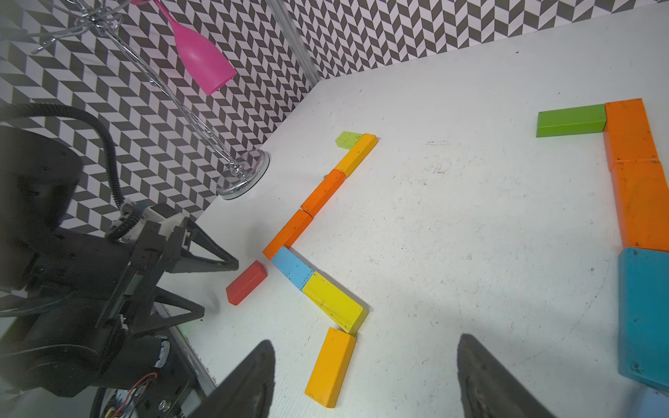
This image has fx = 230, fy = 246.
- Fingertips: closer than 50 centimetres to the red block at <246, 281>? (yes/no)
- yes
- Are my finger tips less than 30 centimetres off from the orange-yellow leg at <331, 366>? (yes/no)
- yes
